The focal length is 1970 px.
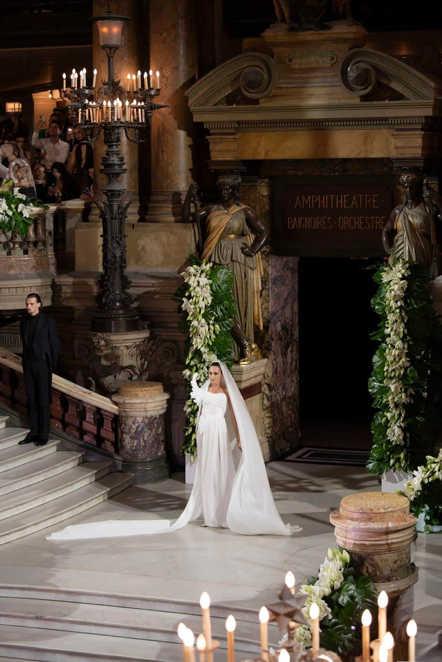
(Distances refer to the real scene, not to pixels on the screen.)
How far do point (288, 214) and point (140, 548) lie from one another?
6155mm

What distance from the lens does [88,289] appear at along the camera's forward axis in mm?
22710

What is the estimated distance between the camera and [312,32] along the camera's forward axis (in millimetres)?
20808

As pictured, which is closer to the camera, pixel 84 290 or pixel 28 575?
pixel 28 575

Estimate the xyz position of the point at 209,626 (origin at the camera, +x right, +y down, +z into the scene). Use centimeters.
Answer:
(-4, 96, 637)

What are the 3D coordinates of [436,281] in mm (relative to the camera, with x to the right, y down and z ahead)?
(2086, -477, 18998)

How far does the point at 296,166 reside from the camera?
22.1m

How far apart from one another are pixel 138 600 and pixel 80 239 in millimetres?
8744

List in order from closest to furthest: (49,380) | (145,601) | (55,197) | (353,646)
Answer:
1. (353,646)
2. (145,601)
3. (49,380)
4. (55,197)

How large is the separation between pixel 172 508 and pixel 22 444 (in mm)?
1897

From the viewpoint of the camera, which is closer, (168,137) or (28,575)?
(28,575)

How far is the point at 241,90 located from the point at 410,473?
5062 mm

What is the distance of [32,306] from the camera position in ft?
65.4

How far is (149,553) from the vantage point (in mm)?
16963

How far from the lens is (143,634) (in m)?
14.6

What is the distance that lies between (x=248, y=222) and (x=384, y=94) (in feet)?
6.88

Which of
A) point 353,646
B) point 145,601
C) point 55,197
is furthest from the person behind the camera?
point 55,197

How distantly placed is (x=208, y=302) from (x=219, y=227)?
1.12 meters

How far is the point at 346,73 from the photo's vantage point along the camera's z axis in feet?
67.9

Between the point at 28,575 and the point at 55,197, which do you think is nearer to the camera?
the point at 28,575

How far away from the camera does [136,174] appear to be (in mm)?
23529

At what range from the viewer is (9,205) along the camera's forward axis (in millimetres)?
21164

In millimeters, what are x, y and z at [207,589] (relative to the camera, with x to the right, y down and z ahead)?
(-107, 2017, 15338)
